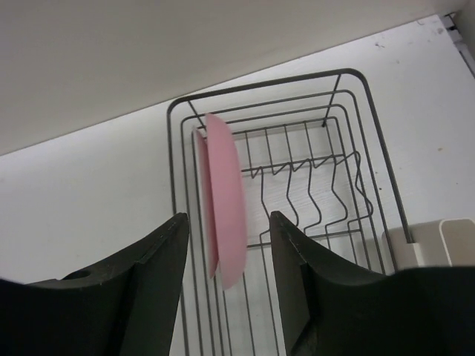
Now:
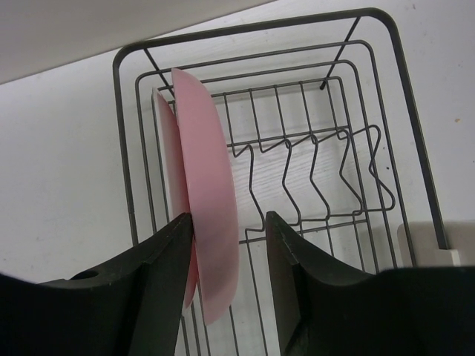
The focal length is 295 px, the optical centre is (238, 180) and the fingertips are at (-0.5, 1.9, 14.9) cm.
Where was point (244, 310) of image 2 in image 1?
[259, 304]
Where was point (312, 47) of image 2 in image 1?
[311, 95]
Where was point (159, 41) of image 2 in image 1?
[199, 95]
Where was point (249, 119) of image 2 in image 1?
[264, 150]
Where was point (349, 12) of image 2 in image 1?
[332, 71]
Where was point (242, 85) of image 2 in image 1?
[259, 125]
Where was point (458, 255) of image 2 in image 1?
[419, 247]
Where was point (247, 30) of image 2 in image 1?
[262, 85]
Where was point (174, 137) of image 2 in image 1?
[206, 164]
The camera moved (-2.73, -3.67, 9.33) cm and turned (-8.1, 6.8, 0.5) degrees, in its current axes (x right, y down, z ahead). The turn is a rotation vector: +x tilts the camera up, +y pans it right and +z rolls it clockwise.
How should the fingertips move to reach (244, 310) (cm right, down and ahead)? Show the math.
Match in image 1: (259, 304)
Lens distortion: small
With the camera's turn undone = (259, 304) rotated by (8.1, -6.8, -0.5) degrees = (225, 257)
Shift in y = 257 - 310 = -53 px
Pixels from centre = 257 - 180 = 77 px
Depth = (focal length × move down - pixels from centre × move ahead) / shift = (295 × (-3.67) - 77 × 9.33) / (-53) = (-1082.65 - 718.41) / (-53) = -1801.06 / (-53) = 34.0 cm
Right of the camera ≈ 0.7 cm
Down from the camera ≈ 15.2 cm
From the fingertips = (right, down, depth) - fingertips = (0.7, 15.2, 34.0) - (-0.5, 1.9, 14.9) = (1.2, 13.3, 19.1) cm
Between the fingers? no
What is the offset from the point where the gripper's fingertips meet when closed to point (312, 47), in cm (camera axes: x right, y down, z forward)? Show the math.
Match in image 1: (311, 95)
Lens distortion: small
With the camera's turn undone = (311, 95) rotated by (8.1, -6.8, -0.5) degrees = (277, 50)
Shift in x = 277 - 312 = -35 px
Pixels from centre = 277 - 238 = 39 px
Depth = (focal length × move right - pixels from centre × move ahead) / shift = (295 × (-2.73) - 39 × 9.33) / (-35) = (-805.35 - 363.87) / (-35) = -1169.22 / (-35) = 33.4 cm
Right of the camera ≈ 8.5 cm
Down from the camera ≈ -15.3 cm
From the fingertips = (right, down, depth) - fingertips = (8.5, -15.3, 33.4) - (-0.5, 1.9, 14.9) = (9.0, -17.2, 18.5) cm
Between the fingers? no
